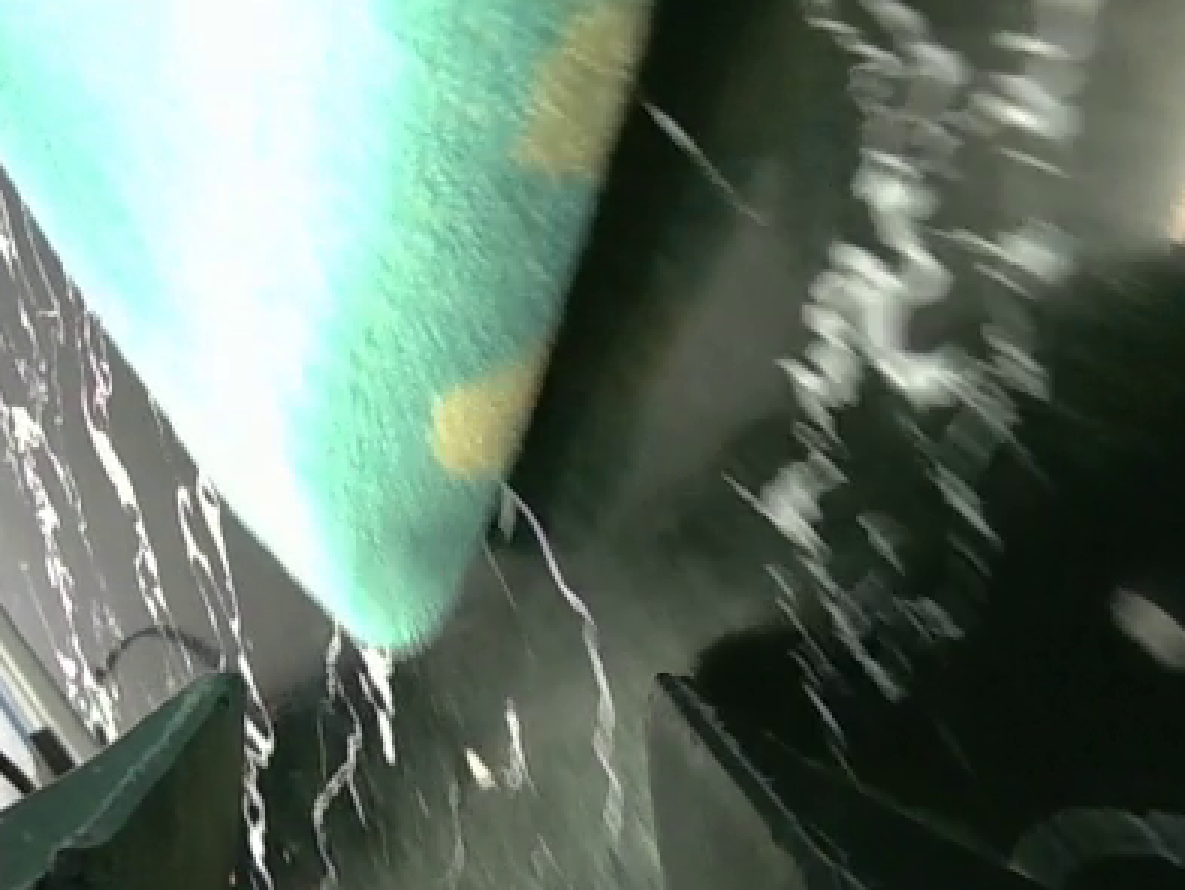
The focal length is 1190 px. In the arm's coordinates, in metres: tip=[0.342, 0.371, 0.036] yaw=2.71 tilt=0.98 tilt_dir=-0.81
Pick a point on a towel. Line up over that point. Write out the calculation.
Towel: at (297, 61)
Going straight down, the gripper lands at: (590, 625)
Error right in the picture ≈ -0.016 m
Error up in the picture ≈ 0.074 m
Picture right, in the arm's axes = (cos(yaw), sin(yaw)) = (cos(2.71), sin(2.71)) = (-0.908, 0.418)
Picture up, in the arm's axes = (-sin(yaw), cos(yaw)) = (-0.418, -0.908)
Move = error right × picture right + error up × picture up = -0.016 × (-0.908, 0.418) + 0.074 × (-0.418, -0.908) = (-0.016, -0.074) m
Target = tip + move = (0.342, 0.371) + (-0.016, -0.074) = (0.326, 0.297) m
Length of the move = √((-0.016)² + (-0.074)²) = 0.076 m
Lined up already (within 0.02 m)? 0.076 ≥ 0.02, so no
